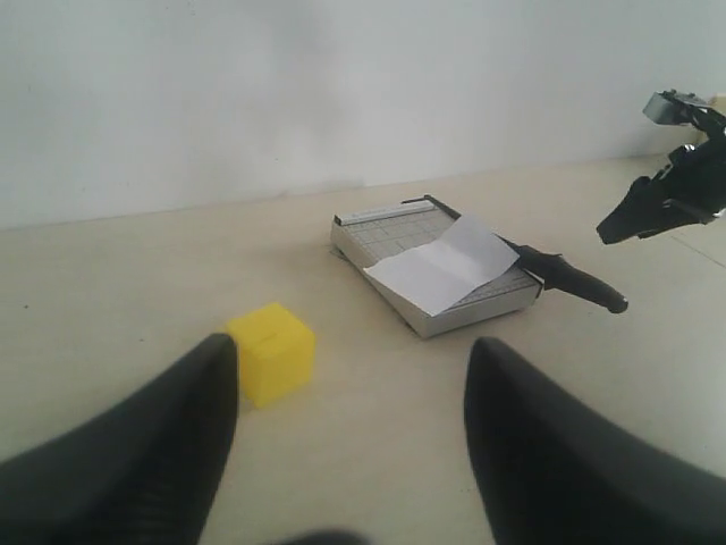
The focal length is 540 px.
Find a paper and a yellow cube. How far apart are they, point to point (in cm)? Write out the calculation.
Paper: pixel (437, 273), depth ≈ 67.1 cm
Yellow cube: pixel (276, 345), depth ≈ 50.0 cm
Gap in the image plane ≈ 18.3 cm
Depth gap = 67.1 - 50.0 = 17.1 cm
Straight-line distance = √(gap in the image plane² + depth gap²) = √(18.3² + 17.1²) = 25.0 cm
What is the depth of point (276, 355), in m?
0.491
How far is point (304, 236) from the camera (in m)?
0.776
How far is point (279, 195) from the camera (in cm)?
86.4
